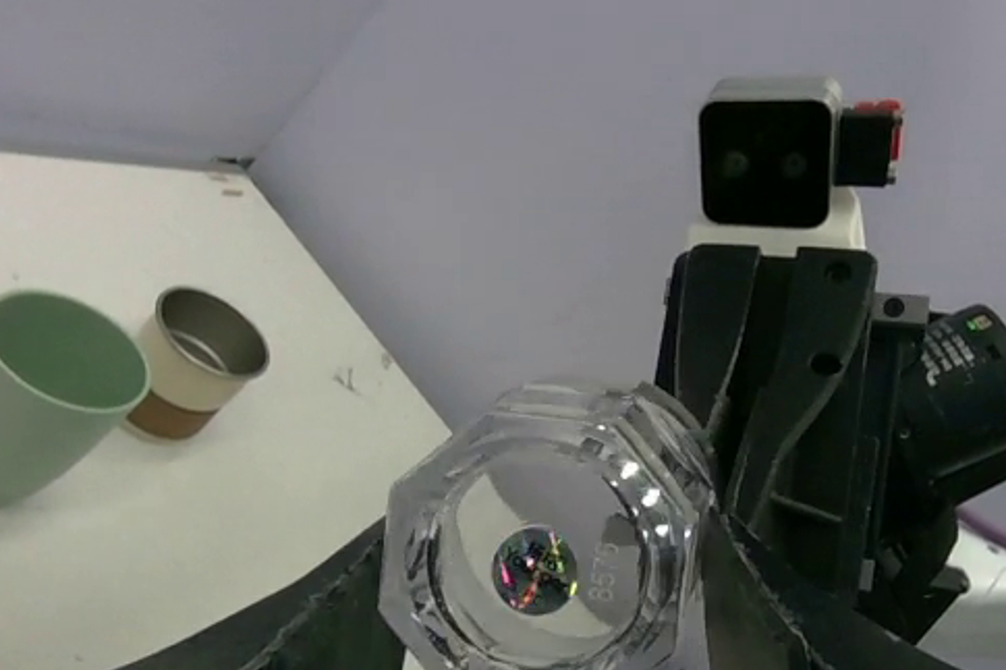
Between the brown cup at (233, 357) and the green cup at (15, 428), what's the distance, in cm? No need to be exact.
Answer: I get 19 centimetres.
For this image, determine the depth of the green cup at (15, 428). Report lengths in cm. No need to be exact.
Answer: 38 centimetres, roughly.
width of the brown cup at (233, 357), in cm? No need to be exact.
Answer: roughly 7 centimetres
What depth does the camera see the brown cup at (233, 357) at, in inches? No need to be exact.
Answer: It's 22 inches away.
